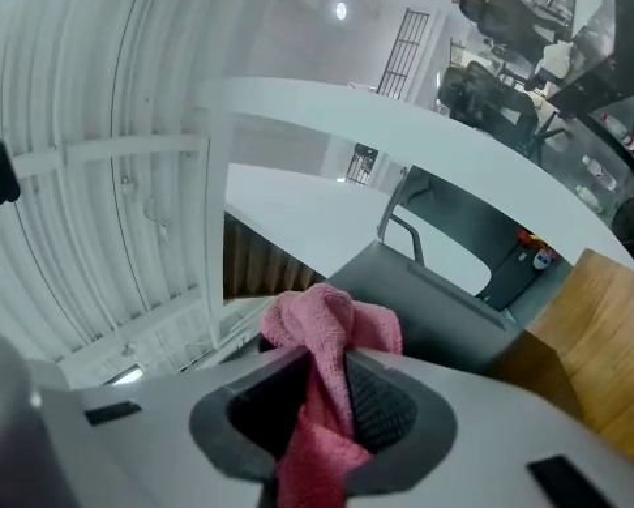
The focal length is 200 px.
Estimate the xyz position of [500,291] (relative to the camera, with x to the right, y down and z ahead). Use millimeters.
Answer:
(1193, 250, 988)

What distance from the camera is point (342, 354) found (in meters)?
0.10

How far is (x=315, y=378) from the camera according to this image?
9.8cm

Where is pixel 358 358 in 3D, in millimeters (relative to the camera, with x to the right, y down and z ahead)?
(20, 52, 91)

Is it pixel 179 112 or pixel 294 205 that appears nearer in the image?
pixel 179 112

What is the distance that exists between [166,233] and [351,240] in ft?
5.65

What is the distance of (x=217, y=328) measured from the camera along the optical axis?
2570mm

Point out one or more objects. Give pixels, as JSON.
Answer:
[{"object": "cloth", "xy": [307, 469]}]

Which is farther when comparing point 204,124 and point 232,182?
point 232,182

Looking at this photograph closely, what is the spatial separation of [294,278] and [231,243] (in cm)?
112.4

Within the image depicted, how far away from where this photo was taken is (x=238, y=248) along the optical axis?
2.29 meters

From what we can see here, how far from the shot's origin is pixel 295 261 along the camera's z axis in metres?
2.82

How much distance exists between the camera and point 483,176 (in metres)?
0.56

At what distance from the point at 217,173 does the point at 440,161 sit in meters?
1.61

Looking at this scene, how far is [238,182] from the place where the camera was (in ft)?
7.39

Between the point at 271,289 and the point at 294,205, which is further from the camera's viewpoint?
the point at 271,289

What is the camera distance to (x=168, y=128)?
1.18 m

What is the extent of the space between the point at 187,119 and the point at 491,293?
259.1cm
